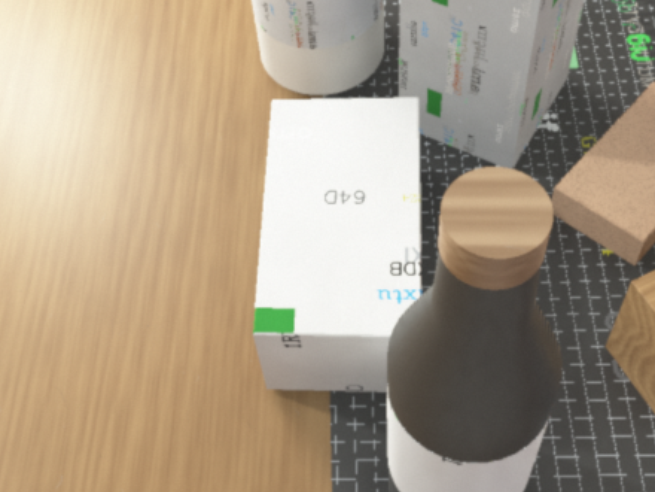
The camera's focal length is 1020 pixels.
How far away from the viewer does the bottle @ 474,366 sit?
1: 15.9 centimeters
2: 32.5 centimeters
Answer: 2
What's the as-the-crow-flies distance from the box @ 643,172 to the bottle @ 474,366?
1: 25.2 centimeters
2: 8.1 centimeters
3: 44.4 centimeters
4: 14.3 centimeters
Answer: 1
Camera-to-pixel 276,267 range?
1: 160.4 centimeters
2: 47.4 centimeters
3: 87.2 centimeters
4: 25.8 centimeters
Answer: 2
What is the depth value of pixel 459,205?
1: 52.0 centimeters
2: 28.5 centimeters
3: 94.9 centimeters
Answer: 2
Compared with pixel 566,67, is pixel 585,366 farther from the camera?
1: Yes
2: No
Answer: 2
